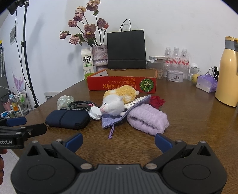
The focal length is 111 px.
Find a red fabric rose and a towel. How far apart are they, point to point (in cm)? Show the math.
Red fabric rose: pixel (157, 101), depth ≈ 31.4 cm
Towel: pixel (148, 118), depth ≈ 23.2 cm
Offset in the image plane ≈ 6.5 cm
Depth offset = 31.4 - 23.2 = 8.2 cm
Straight-line distance = √(offset in the image plane² + depth offset²) = √(6.5² + 8.2²) = 10.5 cm
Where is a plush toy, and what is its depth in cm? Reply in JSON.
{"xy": [117, 101], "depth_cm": 27.2}
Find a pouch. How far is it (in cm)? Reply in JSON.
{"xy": [67, 119], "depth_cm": 26.7}
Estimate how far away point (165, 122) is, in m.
0.225
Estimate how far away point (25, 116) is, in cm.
34.9
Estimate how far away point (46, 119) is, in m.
0.276
